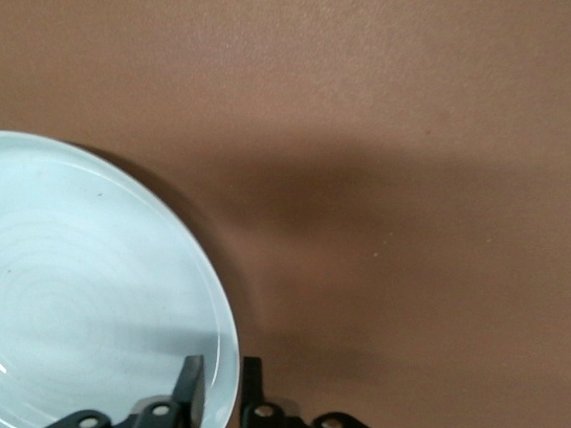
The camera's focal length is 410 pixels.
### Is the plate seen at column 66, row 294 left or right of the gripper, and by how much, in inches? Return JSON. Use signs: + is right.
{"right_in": -3.0}

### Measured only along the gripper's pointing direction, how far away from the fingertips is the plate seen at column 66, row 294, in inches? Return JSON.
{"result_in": 1.2}

